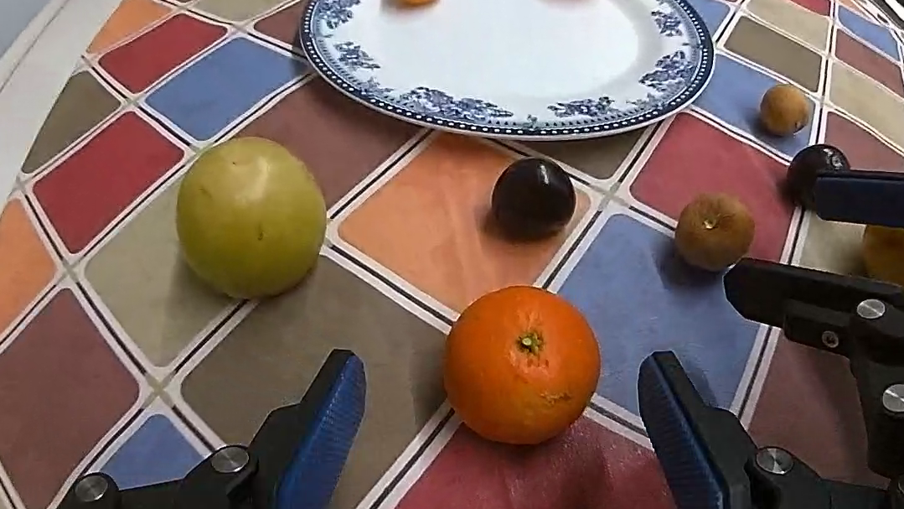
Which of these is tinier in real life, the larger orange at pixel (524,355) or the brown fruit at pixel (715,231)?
brown fruit
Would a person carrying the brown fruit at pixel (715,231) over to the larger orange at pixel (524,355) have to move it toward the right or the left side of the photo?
left
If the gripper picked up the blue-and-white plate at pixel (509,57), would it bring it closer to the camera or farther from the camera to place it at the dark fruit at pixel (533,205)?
closer
